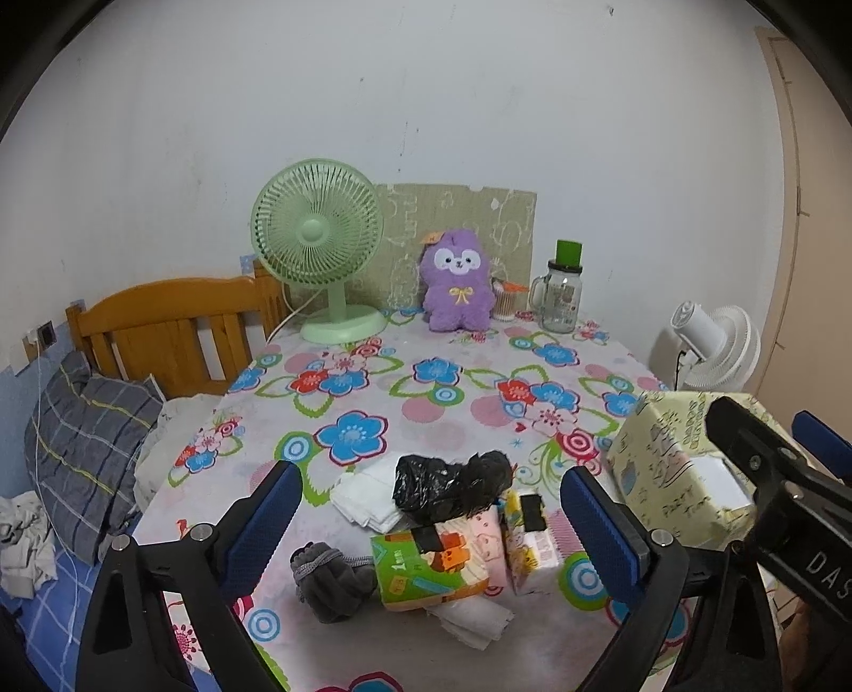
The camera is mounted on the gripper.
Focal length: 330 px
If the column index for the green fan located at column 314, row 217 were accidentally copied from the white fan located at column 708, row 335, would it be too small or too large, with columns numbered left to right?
too large

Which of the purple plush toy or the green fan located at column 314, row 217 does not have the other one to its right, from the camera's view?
the purple plush toy

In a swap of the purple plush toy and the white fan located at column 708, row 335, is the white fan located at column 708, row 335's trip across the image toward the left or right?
left

